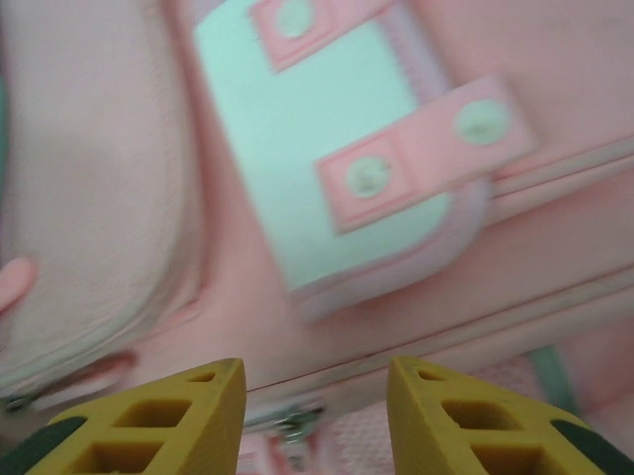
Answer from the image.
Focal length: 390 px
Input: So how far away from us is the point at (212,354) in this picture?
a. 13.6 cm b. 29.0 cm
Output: a. 13.6 cm
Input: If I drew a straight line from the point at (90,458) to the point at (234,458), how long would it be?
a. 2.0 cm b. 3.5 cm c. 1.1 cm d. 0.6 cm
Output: b. 3.5 cm
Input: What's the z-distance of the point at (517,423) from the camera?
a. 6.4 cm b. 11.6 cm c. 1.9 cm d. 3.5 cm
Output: a. 6.4 cm
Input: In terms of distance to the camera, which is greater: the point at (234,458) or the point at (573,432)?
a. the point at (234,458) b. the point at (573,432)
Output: a. the point at (234,458)
